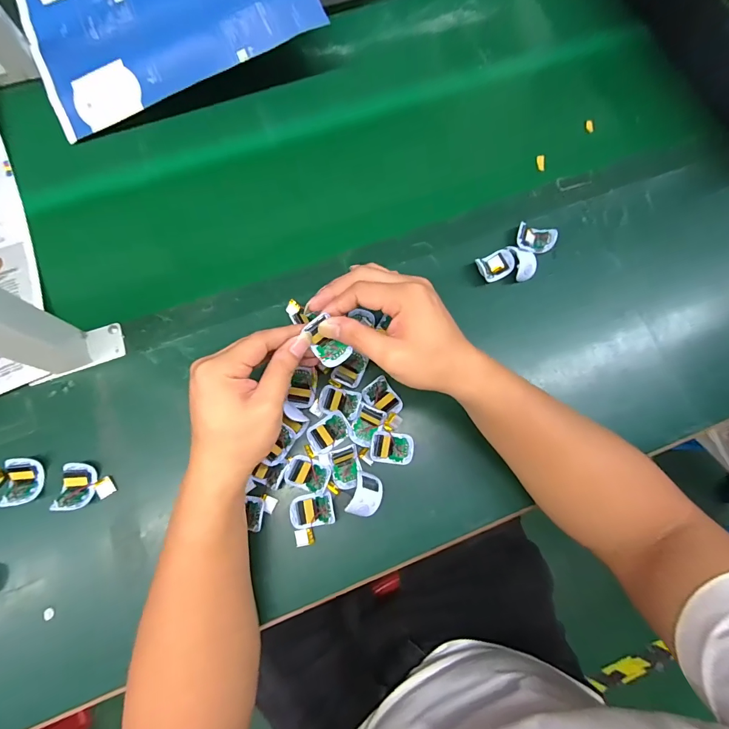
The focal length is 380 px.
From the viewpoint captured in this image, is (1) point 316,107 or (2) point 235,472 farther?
(1) point 316,107

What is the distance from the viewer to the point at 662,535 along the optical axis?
305mm

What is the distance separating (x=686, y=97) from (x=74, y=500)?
2.953 ft

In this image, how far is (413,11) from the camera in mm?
625

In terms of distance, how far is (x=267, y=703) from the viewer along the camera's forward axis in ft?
1.531

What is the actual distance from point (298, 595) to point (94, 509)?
21.3 centimetres

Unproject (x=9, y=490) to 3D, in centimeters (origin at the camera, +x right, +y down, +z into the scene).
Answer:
(-34.0, 12.1, 36.1)

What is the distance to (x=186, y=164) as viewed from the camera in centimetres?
56.1

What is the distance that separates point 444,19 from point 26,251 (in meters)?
0.735

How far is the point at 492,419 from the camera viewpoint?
33.2 centimetres

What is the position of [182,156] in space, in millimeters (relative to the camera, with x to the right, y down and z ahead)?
(-268, -306, 555)

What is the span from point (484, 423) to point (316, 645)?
0.372m

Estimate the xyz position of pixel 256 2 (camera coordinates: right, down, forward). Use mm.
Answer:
(-140, -469, 489)

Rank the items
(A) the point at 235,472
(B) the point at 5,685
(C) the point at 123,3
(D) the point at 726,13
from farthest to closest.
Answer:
(C) the point at 123,3
(D) the point at 726,13
(B) the point at 5,685
(A) the point at 235,472

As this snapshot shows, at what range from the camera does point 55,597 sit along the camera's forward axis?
35.1 centimetres

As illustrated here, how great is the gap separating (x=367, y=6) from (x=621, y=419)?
0.697m

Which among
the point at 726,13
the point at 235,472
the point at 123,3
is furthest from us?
the point at 123,3

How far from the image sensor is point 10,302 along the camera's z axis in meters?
0.306

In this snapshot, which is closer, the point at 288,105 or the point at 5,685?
the point at 5,685

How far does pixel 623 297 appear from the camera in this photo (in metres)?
0.438

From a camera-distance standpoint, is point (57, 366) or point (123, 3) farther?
point (123, 3)

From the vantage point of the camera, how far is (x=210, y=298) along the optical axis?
0.430 metres

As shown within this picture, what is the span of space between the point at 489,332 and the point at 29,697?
57.2cm
